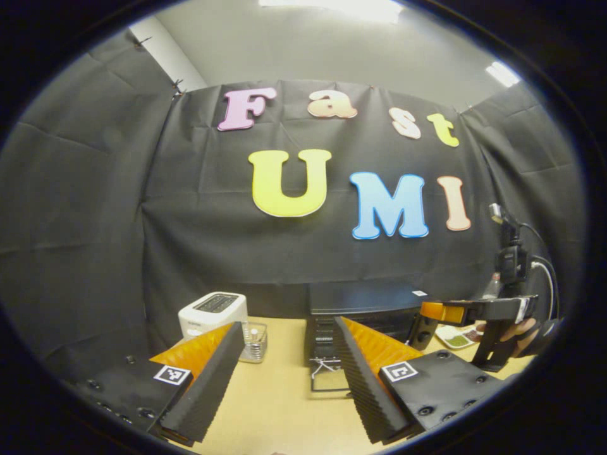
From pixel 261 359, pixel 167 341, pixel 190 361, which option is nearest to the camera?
pixel 190 361

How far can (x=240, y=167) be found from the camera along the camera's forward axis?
0.823 m

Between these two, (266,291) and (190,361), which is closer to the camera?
(190,361)

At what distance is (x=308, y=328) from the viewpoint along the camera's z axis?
0.422 m

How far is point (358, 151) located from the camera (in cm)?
86.5

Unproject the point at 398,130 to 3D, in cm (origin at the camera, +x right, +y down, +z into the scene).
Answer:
(52.8, -59.1, 88.9)

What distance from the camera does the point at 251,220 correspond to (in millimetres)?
796

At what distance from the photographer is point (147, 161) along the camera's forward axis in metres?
0.689

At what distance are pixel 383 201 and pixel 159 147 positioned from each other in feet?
3.676

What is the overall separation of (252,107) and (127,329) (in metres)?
1.359

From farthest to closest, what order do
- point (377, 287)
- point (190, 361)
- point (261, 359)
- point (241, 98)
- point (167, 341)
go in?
1. point (241, 98)
2. point (167, 341)
3. point (377, 287)
4. point (261, 359)
5. point (190, 361)

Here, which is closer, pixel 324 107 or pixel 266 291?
pixel 266 291

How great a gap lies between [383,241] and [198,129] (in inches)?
43.03

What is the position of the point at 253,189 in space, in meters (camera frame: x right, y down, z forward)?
(-0.208, -0.183, 0.814)

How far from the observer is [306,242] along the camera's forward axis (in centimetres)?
81.2

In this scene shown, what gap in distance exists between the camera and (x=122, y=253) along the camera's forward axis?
1.788 feet

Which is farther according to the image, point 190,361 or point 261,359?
point 261,359

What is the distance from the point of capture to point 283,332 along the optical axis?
0.645m

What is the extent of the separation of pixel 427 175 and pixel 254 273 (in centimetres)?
98.8

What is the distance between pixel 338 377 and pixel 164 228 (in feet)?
2.986

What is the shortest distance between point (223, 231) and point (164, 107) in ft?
3.068

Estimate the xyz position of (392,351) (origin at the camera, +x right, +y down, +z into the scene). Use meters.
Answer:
(0.051, 0.076, 0.083)

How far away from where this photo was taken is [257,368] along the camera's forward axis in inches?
16.22
